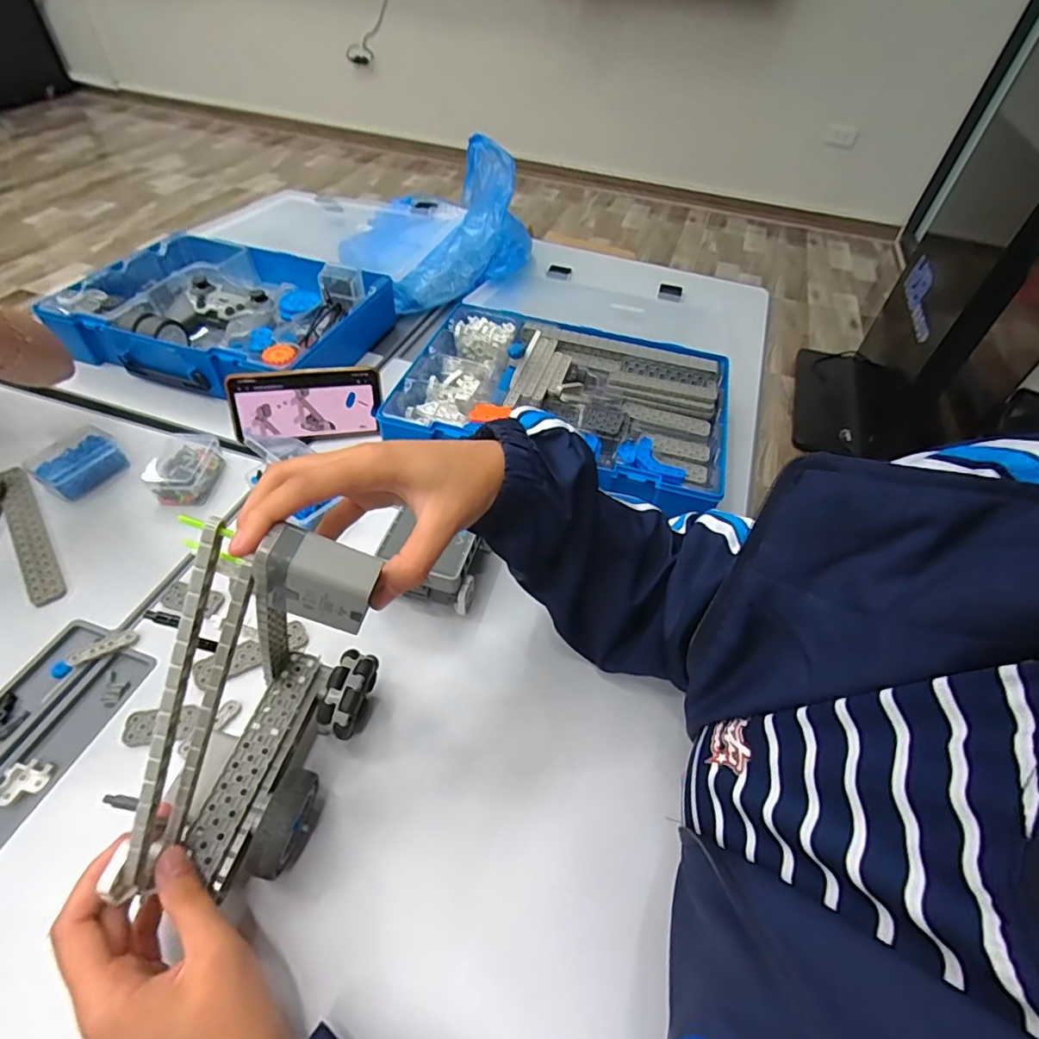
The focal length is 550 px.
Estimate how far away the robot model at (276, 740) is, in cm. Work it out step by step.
Endpoints: (315, 534), (217, 900)
Real size ≈ 21.2 cm
Size in pixels = √((315 − 217)² + (900 − 534)²) = 379 px
Depth = focal length × real size ÷ size in pixels = 550 × 21.2 ÷ 379 = 30.8 cm
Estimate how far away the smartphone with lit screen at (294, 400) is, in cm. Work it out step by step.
Endpoints: (229, 411), (382, 402)
Real size ≈ 17.2 cm
Size in pixels = √((382 − 229)² + (411 − 402)²) = 153 px
Depth = focal length × real size ÷ size in pixels = 550 × 17.2 ÷ 153 = 61.8 cm
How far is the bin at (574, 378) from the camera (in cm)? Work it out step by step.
Endpoints: (388, 393), (726, 477)
Real size ≈ 40.5 cm
Size in pixels = √((726 − 388)² + (477 − 393)²) = 348 px
Depth = focal length × real size ÷ size in pixels = 550 × 40.5 ÷ 348 = 64.0 cm
